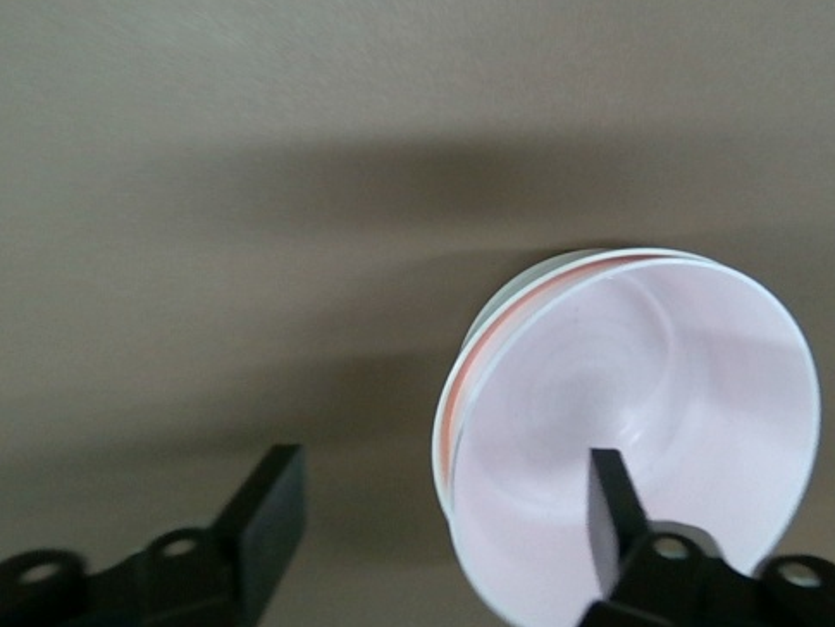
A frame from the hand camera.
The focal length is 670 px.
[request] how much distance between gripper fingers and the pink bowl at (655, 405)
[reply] 10.6 centimeters
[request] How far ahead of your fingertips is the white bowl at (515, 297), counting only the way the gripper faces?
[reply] 4.1 centimeters
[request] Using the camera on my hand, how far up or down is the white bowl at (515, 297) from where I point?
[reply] 3.6 centimeters up
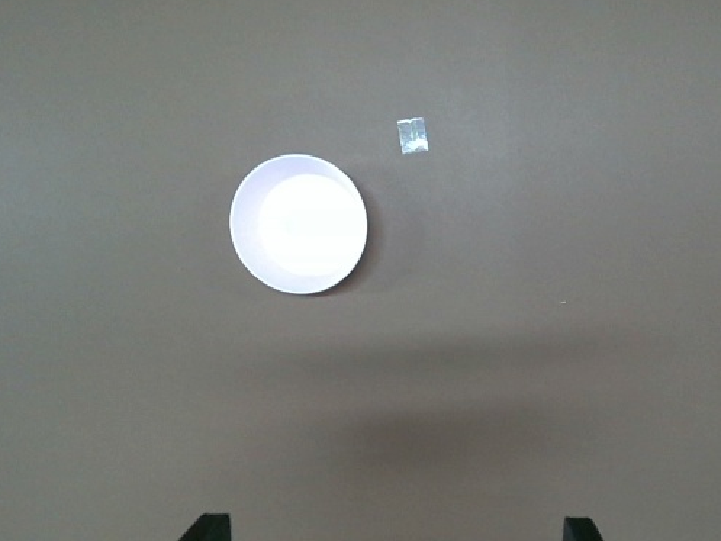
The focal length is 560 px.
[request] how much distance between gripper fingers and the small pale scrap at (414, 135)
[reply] 41.6 centimeters
